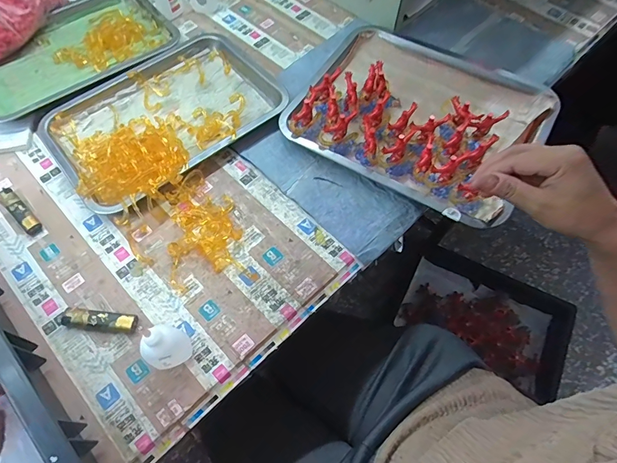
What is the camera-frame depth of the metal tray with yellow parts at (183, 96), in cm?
52.8
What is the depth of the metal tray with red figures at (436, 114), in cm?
51.4
